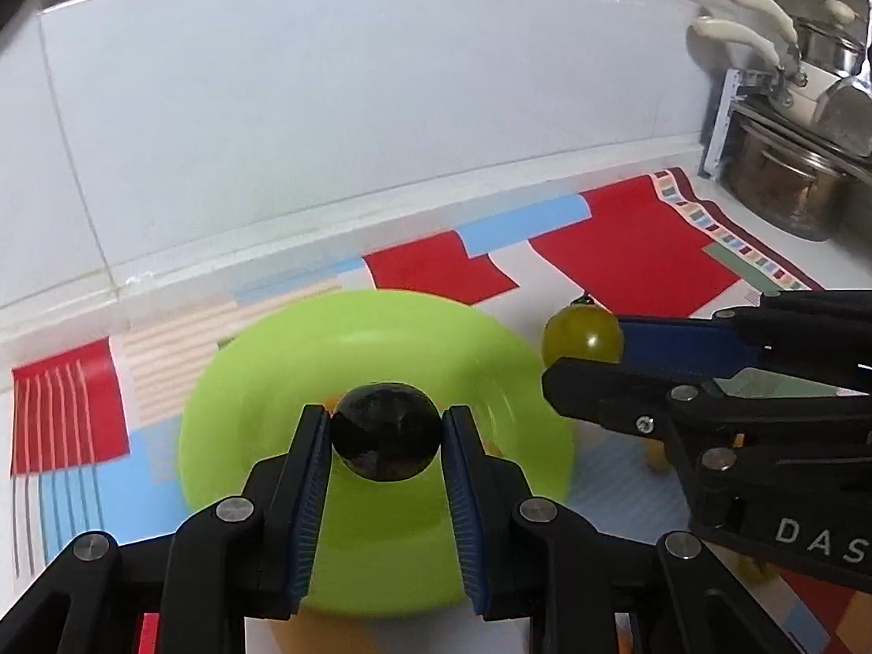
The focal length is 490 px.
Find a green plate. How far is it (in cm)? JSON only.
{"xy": [384, 553], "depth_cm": 20.7}
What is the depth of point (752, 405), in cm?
8.5
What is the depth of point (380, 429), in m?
0.110
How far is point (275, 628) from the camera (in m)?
0.182
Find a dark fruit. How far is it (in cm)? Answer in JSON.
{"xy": [384, 428], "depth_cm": 11.0}
